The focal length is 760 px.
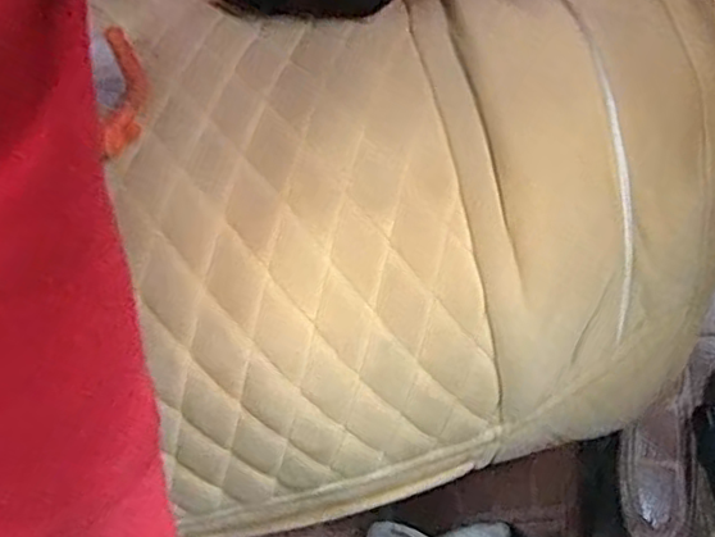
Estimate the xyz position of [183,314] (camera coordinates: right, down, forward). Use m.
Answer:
(-0.067, 0.020, 0.312)

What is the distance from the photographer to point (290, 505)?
14.24 inches

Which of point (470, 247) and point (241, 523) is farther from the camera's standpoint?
point (241, 523)

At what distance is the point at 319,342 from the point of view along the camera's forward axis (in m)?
0.309

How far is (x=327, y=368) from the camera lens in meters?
0.312

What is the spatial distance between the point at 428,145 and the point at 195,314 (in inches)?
4.61

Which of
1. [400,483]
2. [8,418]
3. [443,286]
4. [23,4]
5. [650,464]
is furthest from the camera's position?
[650,464]

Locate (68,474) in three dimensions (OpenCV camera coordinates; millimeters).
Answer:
(-87, 64, 238)

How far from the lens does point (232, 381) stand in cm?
31.2

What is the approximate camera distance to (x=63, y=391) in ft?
0.769

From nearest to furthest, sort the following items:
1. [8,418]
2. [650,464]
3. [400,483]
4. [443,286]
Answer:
1. [8,418]
2. [443,286]
3. [400,483]
4. [650,464]

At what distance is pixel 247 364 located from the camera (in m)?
0.311

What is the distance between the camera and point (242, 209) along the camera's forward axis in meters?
0.316

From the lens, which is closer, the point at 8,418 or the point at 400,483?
the point at 8,418

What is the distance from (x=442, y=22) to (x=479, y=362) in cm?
15.7

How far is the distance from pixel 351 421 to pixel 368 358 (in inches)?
1.32

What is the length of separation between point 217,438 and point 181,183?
10.5cm

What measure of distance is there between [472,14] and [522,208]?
0.100 m

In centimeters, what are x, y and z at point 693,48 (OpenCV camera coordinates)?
(14.1, -9.1, 31.9)

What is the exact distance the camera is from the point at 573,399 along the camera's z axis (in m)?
0.343

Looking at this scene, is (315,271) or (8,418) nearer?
(8,418)

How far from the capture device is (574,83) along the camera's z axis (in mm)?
317

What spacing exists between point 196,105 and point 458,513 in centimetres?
27.9
